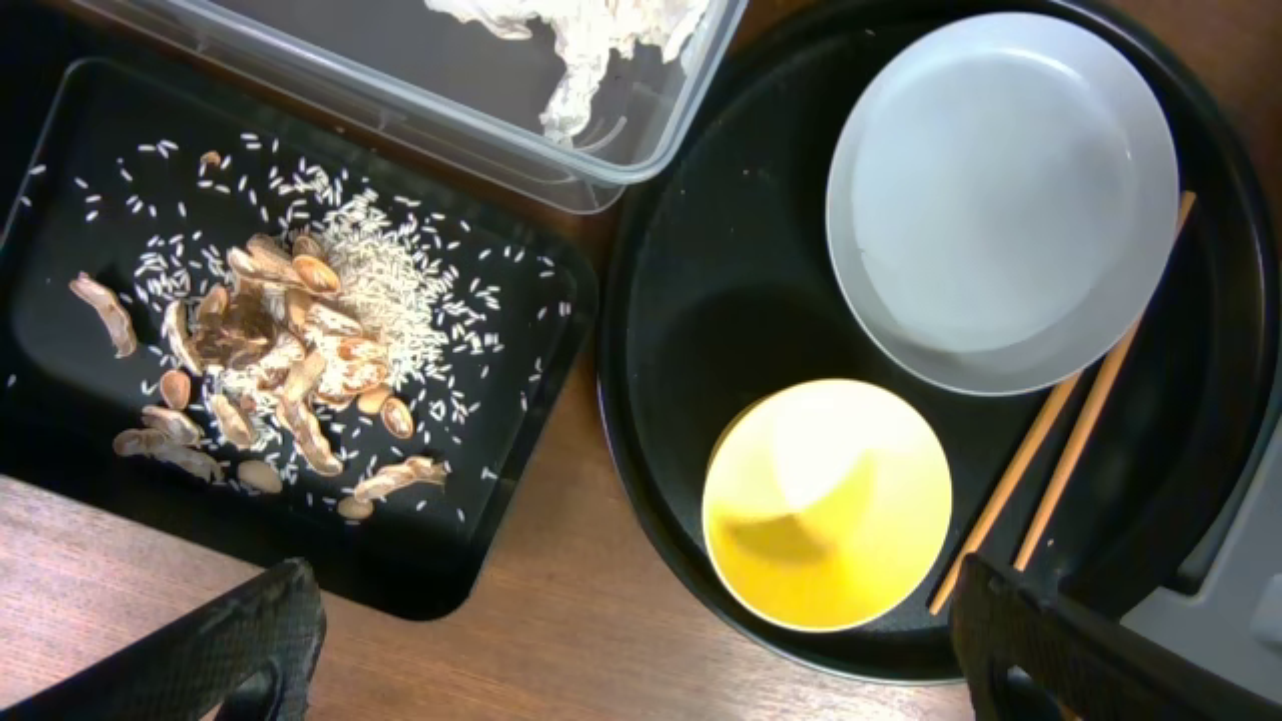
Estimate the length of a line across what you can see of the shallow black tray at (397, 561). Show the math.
Real size: about 19.5 cm
Edges: (143, 521), (313, 126)
Size in pixels = sqrt((313 - 143)^2 + (521 - 126)^2) = 430 px
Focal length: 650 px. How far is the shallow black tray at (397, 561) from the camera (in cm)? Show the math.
Distance = focal length * real size / size in pixels = 650 * 19.5 / 430 = 29.5 cm
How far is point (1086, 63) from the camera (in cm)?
32.5
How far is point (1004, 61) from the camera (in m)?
0.33
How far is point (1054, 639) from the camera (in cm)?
7.3
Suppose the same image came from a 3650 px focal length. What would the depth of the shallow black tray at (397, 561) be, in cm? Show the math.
Distance = focal length * real size / size in pixels = 3650 * 19.5 / 430 = 165.5 cm
